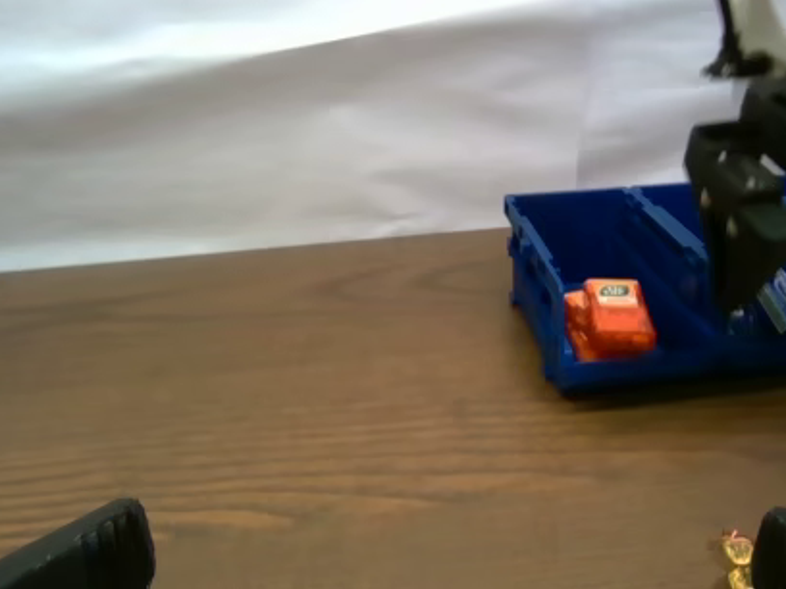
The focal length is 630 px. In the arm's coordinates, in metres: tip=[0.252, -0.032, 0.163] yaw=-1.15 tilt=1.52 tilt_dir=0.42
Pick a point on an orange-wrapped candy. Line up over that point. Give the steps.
Orange-wrapped candy: at (611, 320)
Going straight down, the gripper lands: below the image
Gap right in the image ≈ 0.084 m
Gap up in the image ≈ 0.274 m
Image right, in the arm's axes = (cos(yaw), sin(yaw)) = (cos(-1.15), sin(-1.15)) = (0.408, -0.913)
Image up, in the arm's axes = (-sin(yaw), cos(yaw)) = (0.913, 0.408)
Move = gap right × image right + gap up × image up = 0.084 × (0.408, -0.913) + 0.274 × (0.913, 0.408) = (0.284, 0.035) m
Target = tip + move = (0.252, -0.032) + (0.284, 0.035) = (0.536, 0.003) m
Distance to move = √(0.284² + 0.035²) = 0.286 m
Lined up before the move (within 0.02 m)? 0.286 ≥ 0.02, so no
